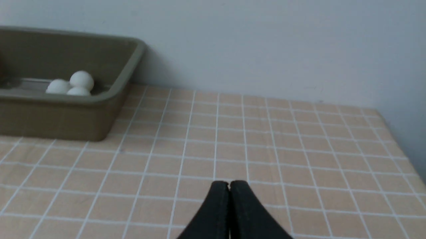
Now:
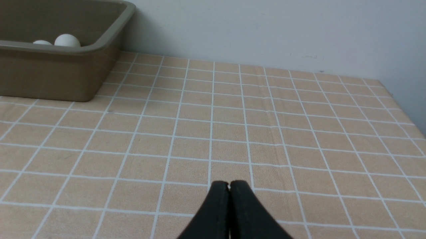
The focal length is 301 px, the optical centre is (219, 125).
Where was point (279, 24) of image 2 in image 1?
[279, 60]
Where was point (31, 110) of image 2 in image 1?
[49, 151]
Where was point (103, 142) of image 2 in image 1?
[115, 184]
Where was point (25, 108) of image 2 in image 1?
[44, 149]
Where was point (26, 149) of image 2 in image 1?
[47, 193]
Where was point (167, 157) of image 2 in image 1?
[173, 199]
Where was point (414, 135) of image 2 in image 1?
[407, 171]
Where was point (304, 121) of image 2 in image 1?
[301, 158]
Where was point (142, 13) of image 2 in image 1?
[151, 50]
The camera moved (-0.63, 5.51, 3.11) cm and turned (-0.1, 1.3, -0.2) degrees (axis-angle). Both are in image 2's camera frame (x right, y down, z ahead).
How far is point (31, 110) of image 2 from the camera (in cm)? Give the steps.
Same point in image 1: (49, 151)
Lens distortion: small
Corrected for the turn = (49, 151) rotated by (0.1, -1.3, 0.2) degrees = (40, 150)
Disparity in y = 150 - 110 = 40 px
Pixels from centre = 150 - 125 = 25 px
Depth = (focal length × move down - pixels from centre × move ahead) / disparity = (301 × 5.51 - 25 × 3.11) / 40 = (1658.51 - 77.75) / 40 = 1580.76 / 40 = 39.5 cm
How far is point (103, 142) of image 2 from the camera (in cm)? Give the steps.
Same point in image 1: (115, 184)
Lens distortion: small
Corrected for the turn = (115, 184) rotated by (0.1, -1.3, 0.2) degrees = (107, 184)
Disparity in y = 184 - 142 = 42 px
Pixels from centre = 184 - 125 = 59 px
Depth = (focal length × move down - pixels from centre × move ahead) / disparity = (301 × 5.51 - 59 × 3.11) / 42 = (1658.51 - 183.49) / 42 = 1475.02 / 42 = 35.1 cm
